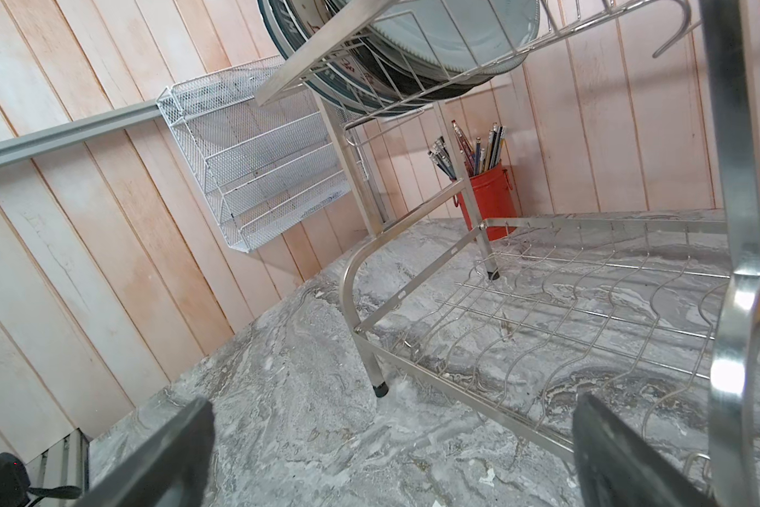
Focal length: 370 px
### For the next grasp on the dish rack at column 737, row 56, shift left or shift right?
Right.

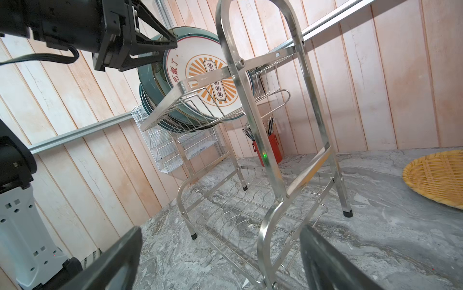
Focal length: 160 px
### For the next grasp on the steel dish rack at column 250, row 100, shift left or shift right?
Right.

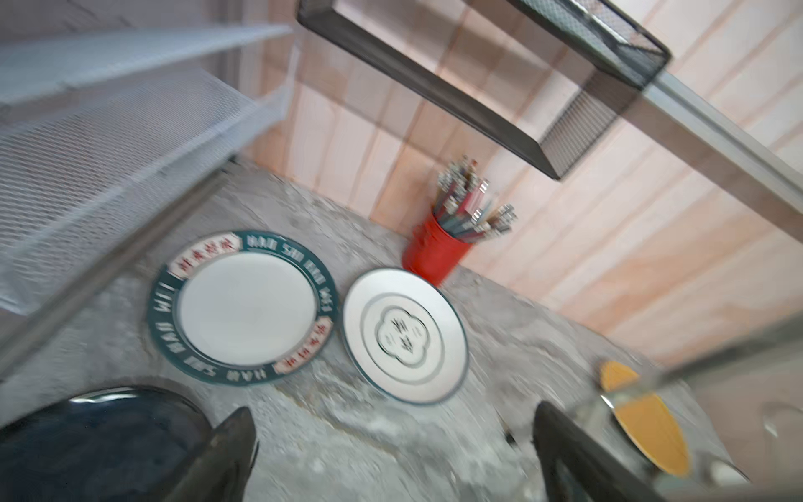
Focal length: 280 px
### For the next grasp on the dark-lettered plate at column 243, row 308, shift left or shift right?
Left.

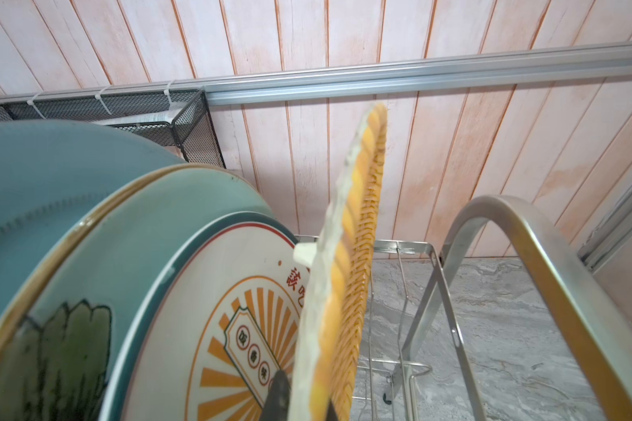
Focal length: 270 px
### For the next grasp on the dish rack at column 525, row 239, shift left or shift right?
Right.

